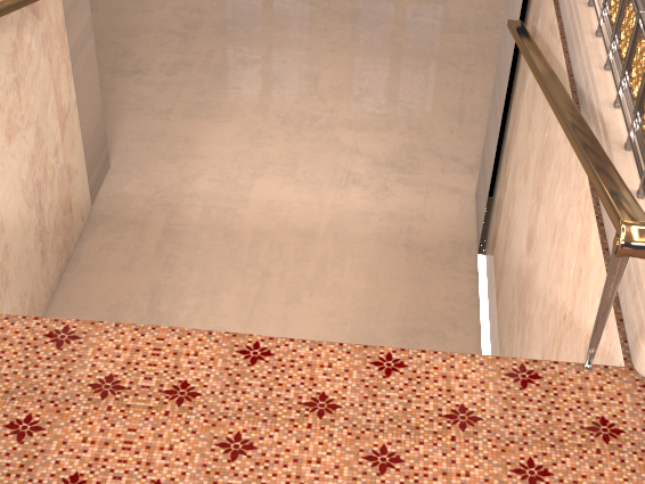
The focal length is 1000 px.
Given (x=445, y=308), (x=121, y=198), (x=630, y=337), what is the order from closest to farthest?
(x=630, y=337) < (x=445, y=308) < (x=121, y=198)

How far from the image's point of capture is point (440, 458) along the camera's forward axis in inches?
149

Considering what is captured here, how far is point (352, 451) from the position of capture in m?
3.80

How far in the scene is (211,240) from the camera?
9963 millimetres

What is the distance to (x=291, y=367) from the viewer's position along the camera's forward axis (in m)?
4.17

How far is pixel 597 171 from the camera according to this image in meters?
4.31

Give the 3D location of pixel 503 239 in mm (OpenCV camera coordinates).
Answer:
(1556, -15, 8721)

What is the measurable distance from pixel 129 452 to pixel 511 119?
20.0 feet

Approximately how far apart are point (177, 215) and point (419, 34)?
5208 millimetres

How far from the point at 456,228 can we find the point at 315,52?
13.4 ft

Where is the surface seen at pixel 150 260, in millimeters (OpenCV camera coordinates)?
(-1638, 179, 9673)

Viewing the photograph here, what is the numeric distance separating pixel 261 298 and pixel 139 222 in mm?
1716

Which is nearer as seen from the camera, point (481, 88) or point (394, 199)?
point (394, 199)

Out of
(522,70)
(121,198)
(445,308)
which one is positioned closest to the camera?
(522,70)

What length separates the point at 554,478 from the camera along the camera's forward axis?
146 inches

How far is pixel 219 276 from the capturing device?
375 inches

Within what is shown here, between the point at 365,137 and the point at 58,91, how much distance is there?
12.6 feet

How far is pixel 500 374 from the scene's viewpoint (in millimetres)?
4182

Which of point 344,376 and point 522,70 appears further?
point 522,70

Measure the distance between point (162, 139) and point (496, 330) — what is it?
478 centimetres

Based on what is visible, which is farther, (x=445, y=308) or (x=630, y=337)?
(x=445, y=308)

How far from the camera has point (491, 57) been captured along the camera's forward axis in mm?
13462

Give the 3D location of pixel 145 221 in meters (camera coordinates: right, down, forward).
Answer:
(-1.77, -0.20, 10.19)
